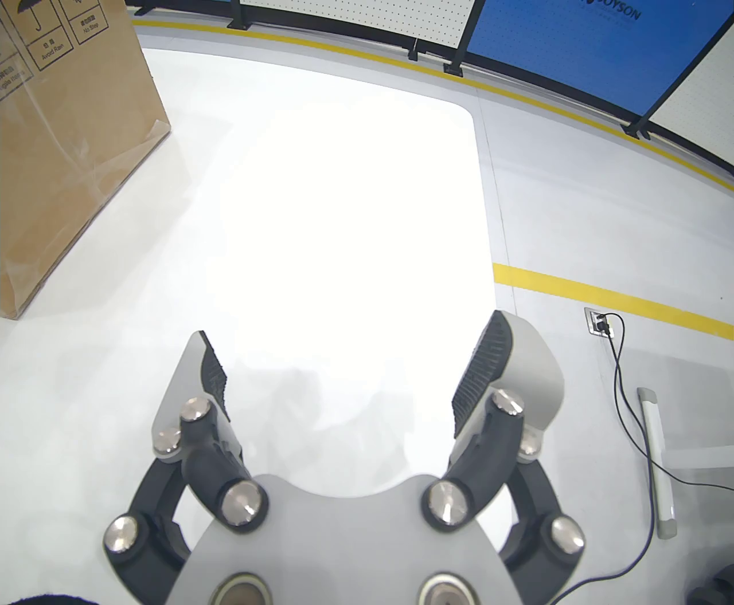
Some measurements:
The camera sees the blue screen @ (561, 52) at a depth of 159.2 centimetres.
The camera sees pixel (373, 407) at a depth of 19.9 centimetres.
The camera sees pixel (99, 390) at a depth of 17.9 centimetres.
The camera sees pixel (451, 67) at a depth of 177.6 centimetres.
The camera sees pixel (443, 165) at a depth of 31.9 centimetres.
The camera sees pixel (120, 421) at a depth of 17.4 centimetres.
